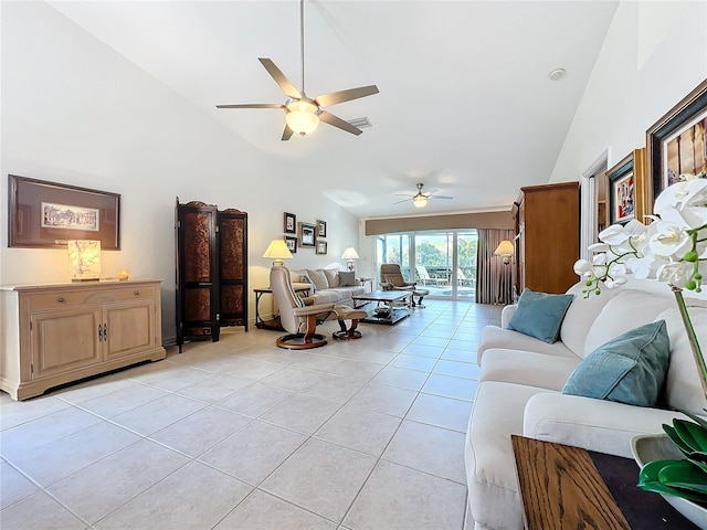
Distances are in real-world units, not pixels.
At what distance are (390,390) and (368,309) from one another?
353 cm

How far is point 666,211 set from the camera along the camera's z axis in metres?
0.52

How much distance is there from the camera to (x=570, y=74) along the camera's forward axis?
9.29 ft

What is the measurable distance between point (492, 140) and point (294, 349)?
401cm

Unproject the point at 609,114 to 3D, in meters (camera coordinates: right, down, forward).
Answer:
(2.14, -1.26, 2.37)

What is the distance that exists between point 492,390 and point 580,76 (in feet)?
10.9

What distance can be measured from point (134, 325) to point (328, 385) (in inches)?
82.4

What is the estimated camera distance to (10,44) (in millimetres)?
2385

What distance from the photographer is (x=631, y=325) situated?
1318 mm

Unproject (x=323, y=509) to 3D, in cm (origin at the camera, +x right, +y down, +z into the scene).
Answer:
(-13, 105, 122)

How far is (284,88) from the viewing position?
7.48 feet

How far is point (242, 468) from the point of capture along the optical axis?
57.4 inches

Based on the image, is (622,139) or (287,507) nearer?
(287,507)

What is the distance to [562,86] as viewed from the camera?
118 inches

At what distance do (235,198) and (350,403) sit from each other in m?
3.76

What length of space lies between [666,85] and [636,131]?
0.39 meters

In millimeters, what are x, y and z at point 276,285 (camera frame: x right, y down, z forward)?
(-935, 249, 3449)

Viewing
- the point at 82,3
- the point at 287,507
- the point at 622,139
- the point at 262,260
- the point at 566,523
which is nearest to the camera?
the point at 566,523

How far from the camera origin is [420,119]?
377 centimetres

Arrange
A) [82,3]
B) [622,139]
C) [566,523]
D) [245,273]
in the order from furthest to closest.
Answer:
[245,273] → [82,3] → [622,139] → [566,523]

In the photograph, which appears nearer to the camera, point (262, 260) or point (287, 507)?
point (287, 507)

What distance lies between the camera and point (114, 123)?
3.08 m
